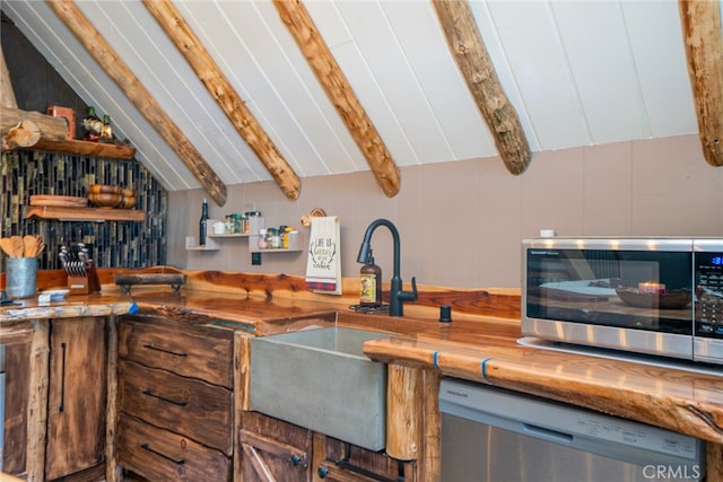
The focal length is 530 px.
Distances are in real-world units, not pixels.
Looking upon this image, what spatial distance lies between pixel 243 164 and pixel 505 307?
1.78 meters

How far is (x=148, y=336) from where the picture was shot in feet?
8.52

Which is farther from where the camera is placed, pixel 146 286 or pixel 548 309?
pixel 146 286

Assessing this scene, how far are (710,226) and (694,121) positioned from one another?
0.34 metres

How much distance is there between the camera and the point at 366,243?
86.2 inches

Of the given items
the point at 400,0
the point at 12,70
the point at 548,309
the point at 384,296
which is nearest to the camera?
the point at 548,309

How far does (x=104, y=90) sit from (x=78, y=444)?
2007 millimetres

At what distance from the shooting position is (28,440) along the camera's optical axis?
2463 millimetres

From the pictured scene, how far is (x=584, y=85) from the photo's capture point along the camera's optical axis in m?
1.80

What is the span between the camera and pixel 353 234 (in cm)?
270

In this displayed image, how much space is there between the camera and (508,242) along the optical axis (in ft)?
6.99

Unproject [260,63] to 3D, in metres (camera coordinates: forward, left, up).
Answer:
(2.47, 0.47, 0.82)

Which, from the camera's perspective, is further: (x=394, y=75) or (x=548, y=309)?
(x=394, y=75)

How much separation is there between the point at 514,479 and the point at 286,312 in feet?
4.35

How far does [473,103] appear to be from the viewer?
6.79ft

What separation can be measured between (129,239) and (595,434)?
3226mm

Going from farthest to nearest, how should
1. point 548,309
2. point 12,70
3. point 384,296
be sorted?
point 12,70
point 384,296
point 548,309

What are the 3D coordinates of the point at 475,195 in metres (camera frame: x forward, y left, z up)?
(2.24, -0.48, 0.19)

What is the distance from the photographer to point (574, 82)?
181cm

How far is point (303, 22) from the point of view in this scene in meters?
2.13

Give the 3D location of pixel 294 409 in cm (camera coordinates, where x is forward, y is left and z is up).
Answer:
(185, 23, -59)

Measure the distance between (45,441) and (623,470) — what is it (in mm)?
2516

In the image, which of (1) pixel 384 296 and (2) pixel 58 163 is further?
(2) pixel 58 163
